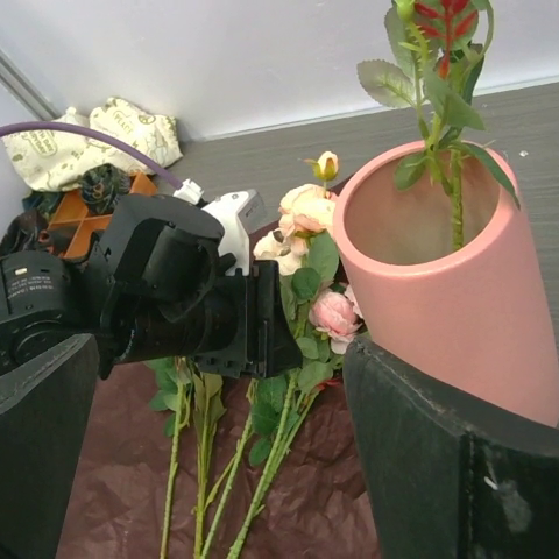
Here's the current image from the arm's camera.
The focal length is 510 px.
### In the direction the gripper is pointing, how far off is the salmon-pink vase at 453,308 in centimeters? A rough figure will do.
6 centimetres

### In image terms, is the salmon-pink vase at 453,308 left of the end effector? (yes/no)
no

